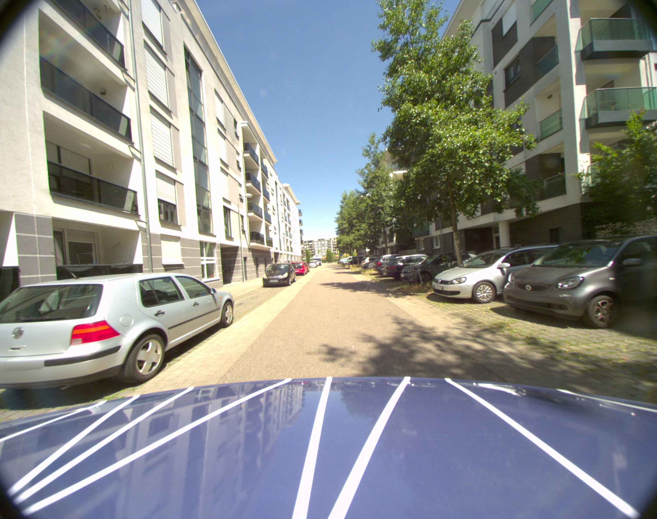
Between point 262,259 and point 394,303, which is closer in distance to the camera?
point 394,303

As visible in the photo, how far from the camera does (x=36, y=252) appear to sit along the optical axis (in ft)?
19.0

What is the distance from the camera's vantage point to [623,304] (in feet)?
12.8

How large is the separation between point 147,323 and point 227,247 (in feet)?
56.2

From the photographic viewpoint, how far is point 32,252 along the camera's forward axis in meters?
5.72

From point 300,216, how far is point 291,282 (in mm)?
51421

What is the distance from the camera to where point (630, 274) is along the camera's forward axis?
12.8 feet

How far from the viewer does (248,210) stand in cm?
2183

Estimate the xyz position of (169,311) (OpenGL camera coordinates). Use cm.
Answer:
(-258, -80, -371)

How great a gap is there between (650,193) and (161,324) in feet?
48.6

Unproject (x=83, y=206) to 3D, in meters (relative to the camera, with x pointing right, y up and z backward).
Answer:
(-7.53, 1.69, -7.05)

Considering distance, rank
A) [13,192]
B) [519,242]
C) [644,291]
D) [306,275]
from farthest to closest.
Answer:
[306,275] → [519,242] → [13,192] → [644,291]

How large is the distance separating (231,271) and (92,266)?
10456 mm

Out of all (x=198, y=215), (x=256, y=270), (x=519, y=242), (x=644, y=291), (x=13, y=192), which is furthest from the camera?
(x=256, y=270)

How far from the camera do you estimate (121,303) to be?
9.98 feet

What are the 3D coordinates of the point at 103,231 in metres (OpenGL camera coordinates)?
(-8.85, 1.18, -9.01)

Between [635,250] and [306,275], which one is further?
[306,275]

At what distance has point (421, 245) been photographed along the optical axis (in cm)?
2694

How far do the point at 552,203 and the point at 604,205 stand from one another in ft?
5.34

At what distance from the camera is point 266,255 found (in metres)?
27.2

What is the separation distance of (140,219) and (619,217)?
18.3 meters

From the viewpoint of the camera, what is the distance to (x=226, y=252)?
63.0 ft
